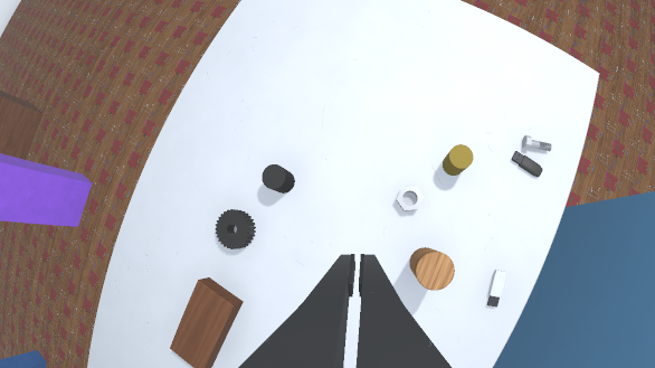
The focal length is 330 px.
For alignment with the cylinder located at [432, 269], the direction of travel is right.
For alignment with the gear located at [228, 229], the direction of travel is left.
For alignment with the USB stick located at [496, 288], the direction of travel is right.
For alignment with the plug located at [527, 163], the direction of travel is right.
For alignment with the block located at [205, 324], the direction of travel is left.
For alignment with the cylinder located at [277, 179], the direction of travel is left.
